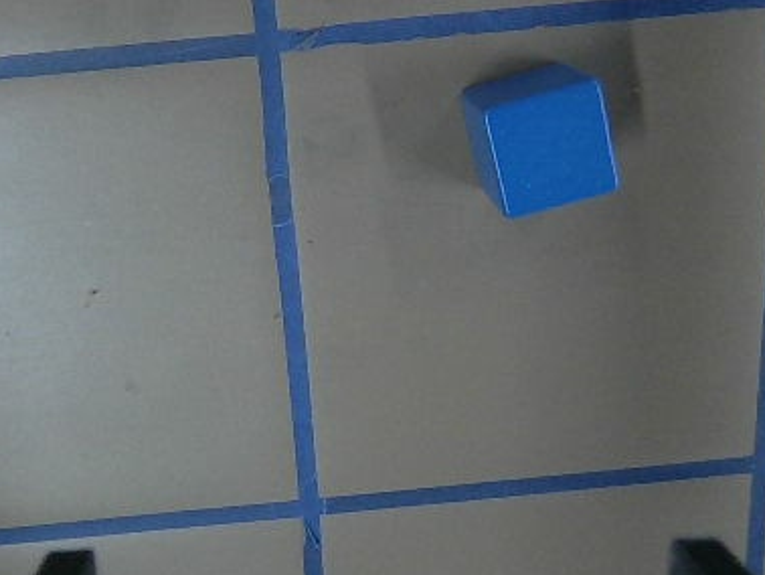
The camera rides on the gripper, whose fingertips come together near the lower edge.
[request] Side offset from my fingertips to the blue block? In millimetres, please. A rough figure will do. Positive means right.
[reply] +81
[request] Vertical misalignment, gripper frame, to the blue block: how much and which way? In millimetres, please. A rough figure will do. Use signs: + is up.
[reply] +74
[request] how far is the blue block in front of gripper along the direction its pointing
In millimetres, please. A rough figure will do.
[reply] 230
